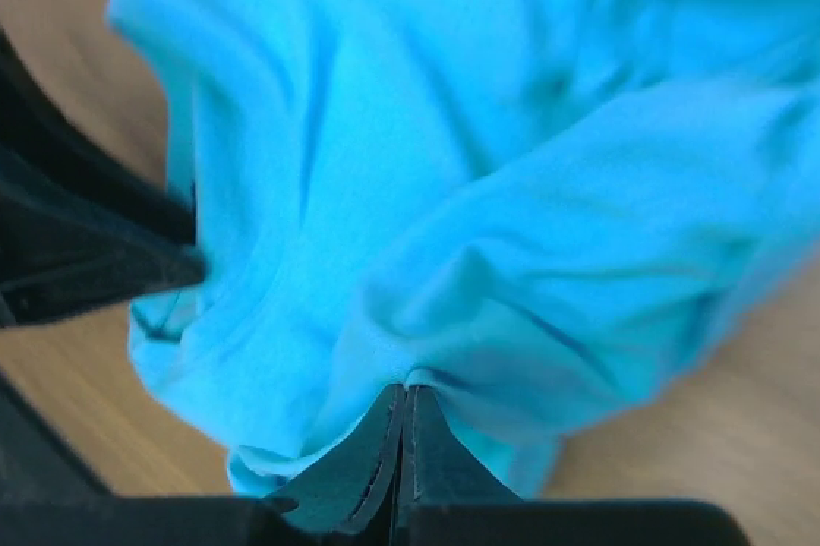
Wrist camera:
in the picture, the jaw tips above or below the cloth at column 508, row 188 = below
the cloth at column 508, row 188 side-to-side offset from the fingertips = 3.4 centimeters to the right
